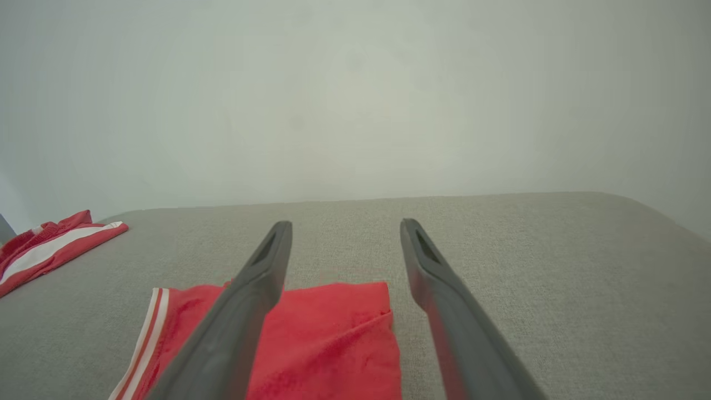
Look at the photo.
Measured in 3D, the distance from the spot at pixel (315, 362) to the spot at pixel (641, 115) is seventy centimetres.
The 3D distance between the spot at pixel (390, 139) and the spot at pixel (369, 350) comes to forty-seven centimetres.
Depth-wise, of the spot at pixel (369, 350) and the spot at pixel (106, 196), the nearer is the spot at pixel (369, 350).
A straight line from the spot at pixel (272, 105) to the spot at pixel (106, 196) would be sixty-one centimetres long.
